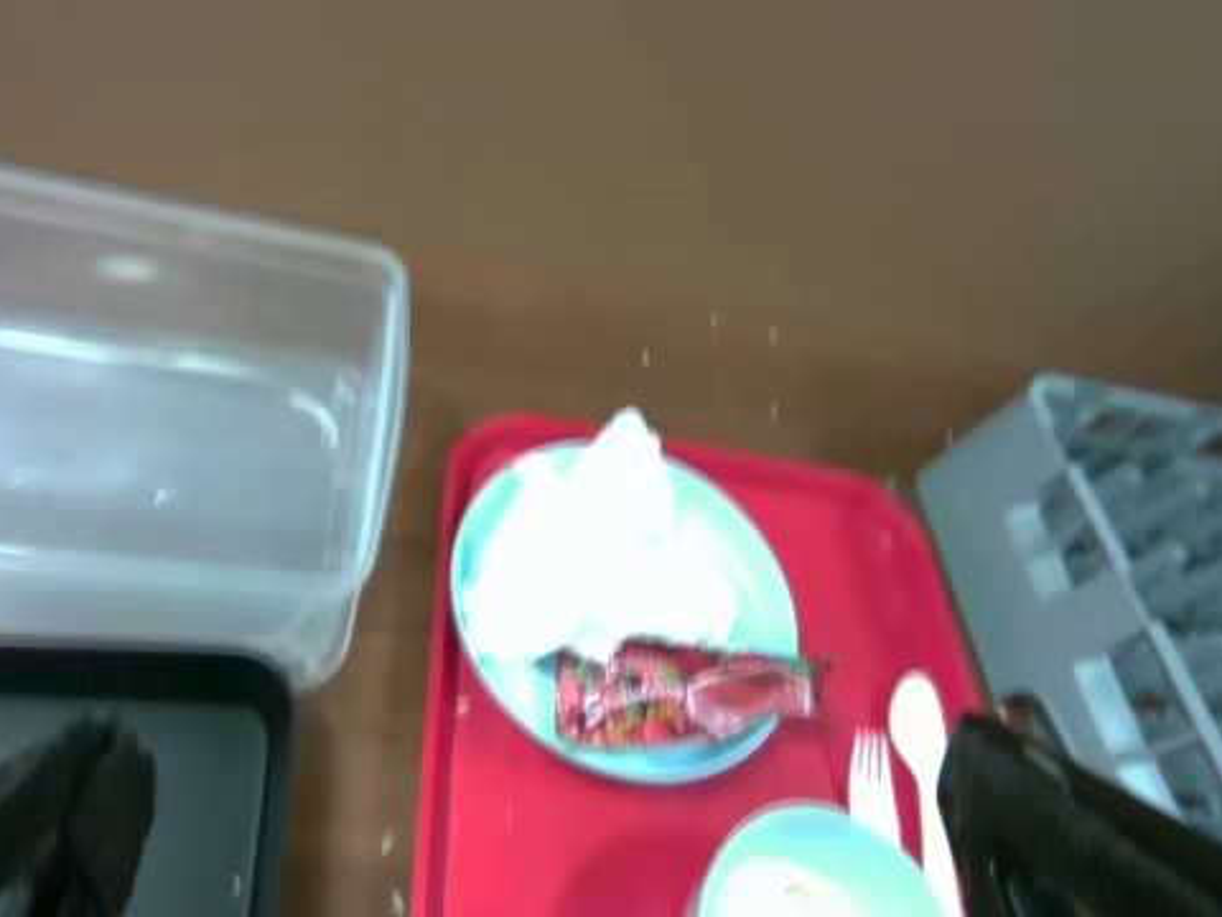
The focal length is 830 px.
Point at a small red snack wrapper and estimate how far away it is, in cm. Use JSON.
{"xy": [673, 696], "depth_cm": 39.1}
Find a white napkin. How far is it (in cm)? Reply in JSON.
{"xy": [604, 561], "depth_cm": 44.4}
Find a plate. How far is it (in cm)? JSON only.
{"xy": [808, 836], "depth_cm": 35.3}
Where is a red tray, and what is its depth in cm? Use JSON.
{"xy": [553, 841], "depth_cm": 35.9}
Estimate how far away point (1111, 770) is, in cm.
40.5
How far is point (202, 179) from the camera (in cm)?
51.3
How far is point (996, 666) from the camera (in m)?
0.48
